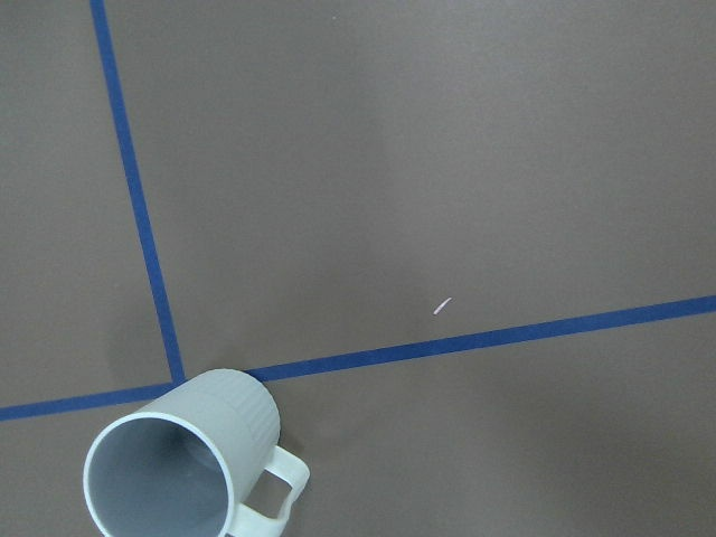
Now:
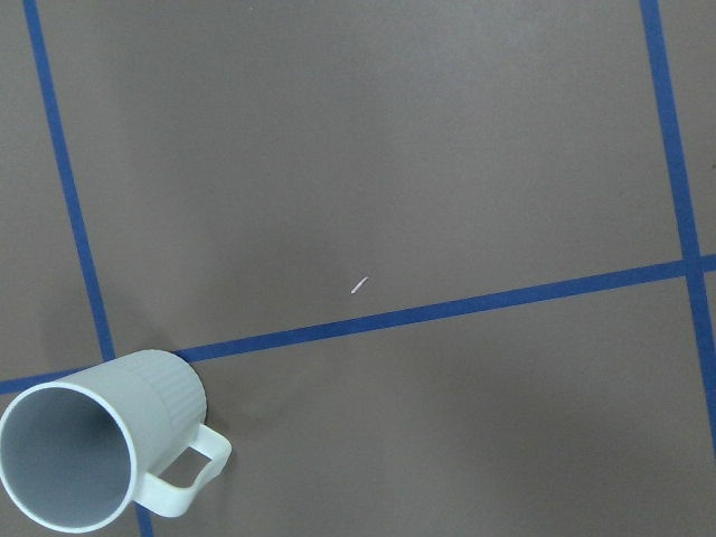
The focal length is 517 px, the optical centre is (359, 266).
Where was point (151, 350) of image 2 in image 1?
[224, 370]
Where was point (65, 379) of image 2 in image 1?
[154, 407]
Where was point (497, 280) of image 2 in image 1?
[585, 303]
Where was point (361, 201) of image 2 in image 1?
[445, 221]
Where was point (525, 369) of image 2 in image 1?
[612, 394]
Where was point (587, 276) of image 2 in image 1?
[680, 300]
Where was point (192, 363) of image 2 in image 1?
[266, 382]
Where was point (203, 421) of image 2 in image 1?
[277, 442]
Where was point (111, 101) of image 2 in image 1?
[183, 114]
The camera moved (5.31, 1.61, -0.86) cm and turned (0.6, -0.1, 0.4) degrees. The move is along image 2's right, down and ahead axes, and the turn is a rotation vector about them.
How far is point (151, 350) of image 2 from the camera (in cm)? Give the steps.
Same point in image 1: (224, 370)
Lens distortion: small
Corrected for the turn = (224, 370) rotated by (-0.6, 0.1, -0.4) degrees = (225, 377)
Shift in x = 225 - 151 = 74 px
Pixels from centre = 225 - 359 = -134 px
Depth = (focal length * move right - pixels from centre * move ahead) / shift = (517 * 5.31 - (-134) * (-0.86)) / 74 = (2745.27 - 115.24) / 74 = 2630.03 / 74 = 35.5 cm
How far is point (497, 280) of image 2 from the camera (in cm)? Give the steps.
Same point in image 1: (585, 303)
Lens distortion: small
Corrected for the turn = (585, 303) rotated by (-0.6, 0.1, -0.4) degrees = (587, 307)
Shift in x = 587 - 497 = 90 px
Pixels from centre = 587 - 359 = 228 px
Depth = (focal length * move right - pixels from centre * move ahead) / shift = (517 * 5.31 - 228 * (-0.86)) / 90 = (2745.27 - (-196.08)) / 90 = 2941.35 / 90 = 32.7 cm
